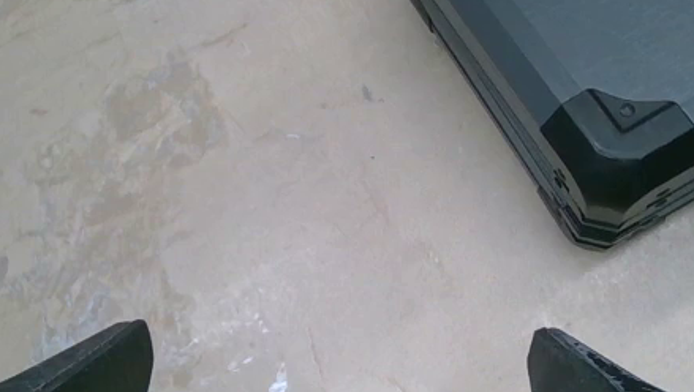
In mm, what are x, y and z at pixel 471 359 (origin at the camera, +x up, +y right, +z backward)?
(-93, 71, -381)

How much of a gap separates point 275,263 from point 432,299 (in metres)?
0.10

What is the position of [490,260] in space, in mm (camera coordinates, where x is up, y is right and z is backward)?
(-37, 84, -391)

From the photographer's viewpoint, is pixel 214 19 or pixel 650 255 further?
pixel 214 19

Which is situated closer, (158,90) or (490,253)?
(490,253)

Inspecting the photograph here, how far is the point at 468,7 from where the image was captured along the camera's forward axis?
313mm

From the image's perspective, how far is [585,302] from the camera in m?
0.37

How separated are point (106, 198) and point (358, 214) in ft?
0.57

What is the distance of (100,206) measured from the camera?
46.4 cm

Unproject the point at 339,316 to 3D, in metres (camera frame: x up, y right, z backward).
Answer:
(-0.072, -0.004, -0.405)

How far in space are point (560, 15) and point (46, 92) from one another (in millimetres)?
367

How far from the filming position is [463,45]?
35.6 cm

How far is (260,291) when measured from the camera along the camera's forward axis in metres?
0.42

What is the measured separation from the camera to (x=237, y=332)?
419 mm

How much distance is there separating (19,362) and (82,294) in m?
0.06

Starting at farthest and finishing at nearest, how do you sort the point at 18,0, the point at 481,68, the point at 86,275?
the point at 18,0 → the point at 86,275 → the point at 481,68

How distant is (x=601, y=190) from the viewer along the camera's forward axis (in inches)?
11.09

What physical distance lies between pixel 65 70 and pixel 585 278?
38.1cm

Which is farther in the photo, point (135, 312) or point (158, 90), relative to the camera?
point (158, 90)

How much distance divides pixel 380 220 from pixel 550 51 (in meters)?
0.16

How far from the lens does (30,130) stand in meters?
0.49

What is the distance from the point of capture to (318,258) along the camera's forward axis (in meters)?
0.42

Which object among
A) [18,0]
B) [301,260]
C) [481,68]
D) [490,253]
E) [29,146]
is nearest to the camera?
[481,68]
